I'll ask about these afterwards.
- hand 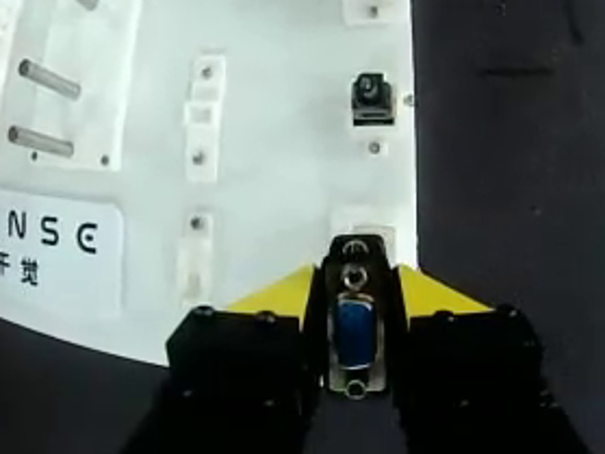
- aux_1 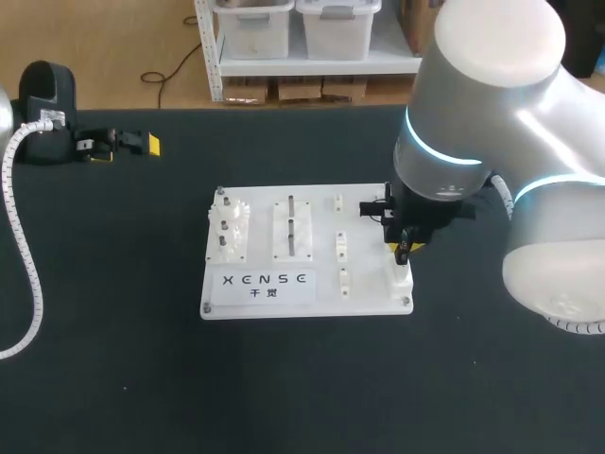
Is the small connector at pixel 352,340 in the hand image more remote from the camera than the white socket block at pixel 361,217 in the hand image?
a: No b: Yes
a
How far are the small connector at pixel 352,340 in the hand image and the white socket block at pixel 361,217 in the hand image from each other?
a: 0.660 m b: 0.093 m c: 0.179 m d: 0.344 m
b
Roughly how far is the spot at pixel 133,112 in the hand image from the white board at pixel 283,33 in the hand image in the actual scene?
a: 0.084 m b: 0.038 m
a
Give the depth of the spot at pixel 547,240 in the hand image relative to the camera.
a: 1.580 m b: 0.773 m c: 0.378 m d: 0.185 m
d
